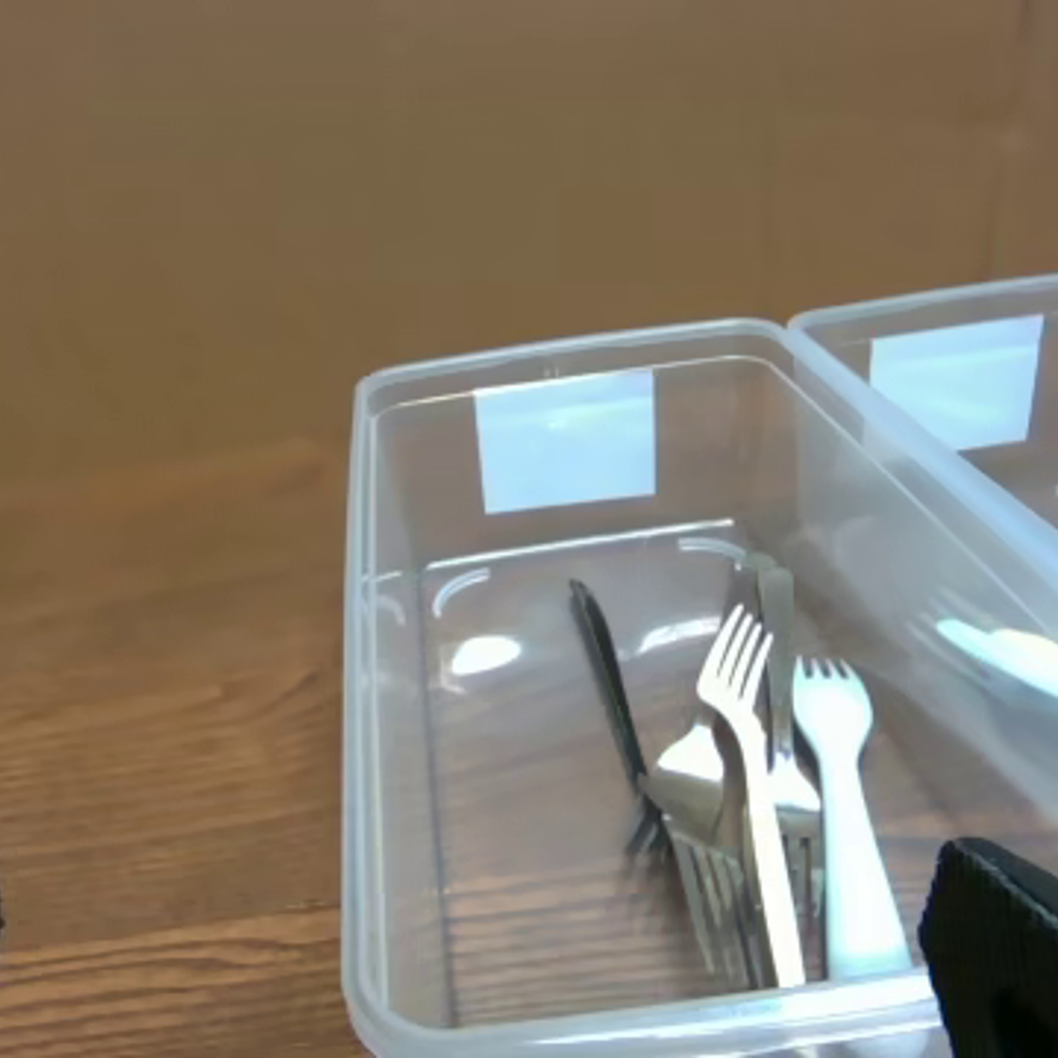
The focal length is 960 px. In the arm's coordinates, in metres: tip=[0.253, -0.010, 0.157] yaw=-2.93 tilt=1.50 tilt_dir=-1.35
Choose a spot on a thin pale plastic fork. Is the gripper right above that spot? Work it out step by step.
Thin pale plastic fork: at (742, 648)
Going straight down, the gripper lands: below the image
Error right in the image ≈ 0.087 m
Error up in the image ≈ 0.226 m
Image right, in the arm's axes = (cos(yaw), sin(yaw)) = (cos(-2.93), sin(-2.93)) = (-0.978, -0.210)
Image up, in the arm's axes = (-sin(yaw), cos(yaw)) = (0.210, -0.978)
Move = error right × image right + error up × image up = 0.087 × (-0.978, -0.210) + 0.226 × (0.210, -0.978) = (-0.038, -0.239) m
Goal = tip + move = (0.253, -0.010) + (-0.038, -0.239) = (0.215, -0.249) m
Distance to move = √((-0.038)² + (-0.239)²) = 0.242 m
Lined up (within 0.02 m)? 0.242 ≥ 0.02, so no
